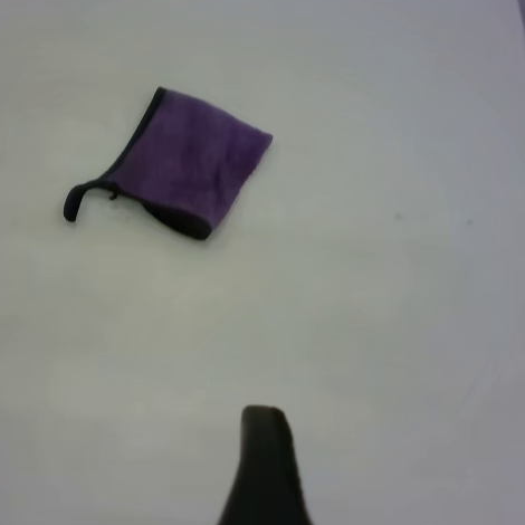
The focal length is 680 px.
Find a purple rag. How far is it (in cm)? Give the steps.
Location: (188, 160)
Opposite edges: (125, 150), (225, 213)
Size in pixels = √((225 - 125)² + (213 - 150)²) = 118 px
Physical size ≈ 10.3 cm
Depth = focal length · physical size / size in pixels = 680 · 10.3 / 118 = 59.4 cm
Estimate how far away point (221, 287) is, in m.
0.529
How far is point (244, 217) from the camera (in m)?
0.562
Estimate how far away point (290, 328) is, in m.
0.513
